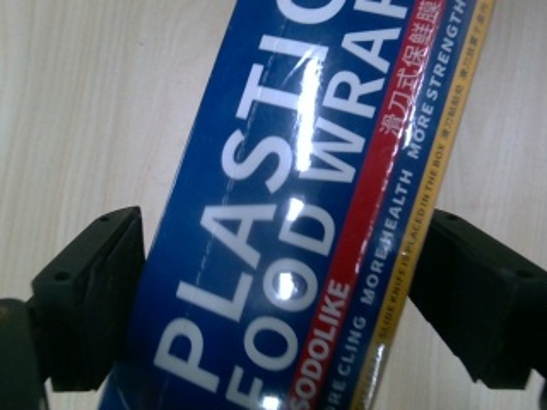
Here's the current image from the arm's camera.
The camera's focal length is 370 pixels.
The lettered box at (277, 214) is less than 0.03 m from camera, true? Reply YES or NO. NO.
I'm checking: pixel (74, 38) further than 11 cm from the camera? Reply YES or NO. YES.
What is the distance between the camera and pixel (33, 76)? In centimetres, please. It's 21.6 cm away.
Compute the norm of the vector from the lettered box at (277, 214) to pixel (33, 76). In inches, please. That's roughly 8.7 in.
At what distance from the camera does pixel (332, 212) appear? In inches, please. Somewhere near 3.0 in.
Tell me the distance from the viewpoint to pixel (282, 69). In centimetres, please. It's about 8.0 cm away.
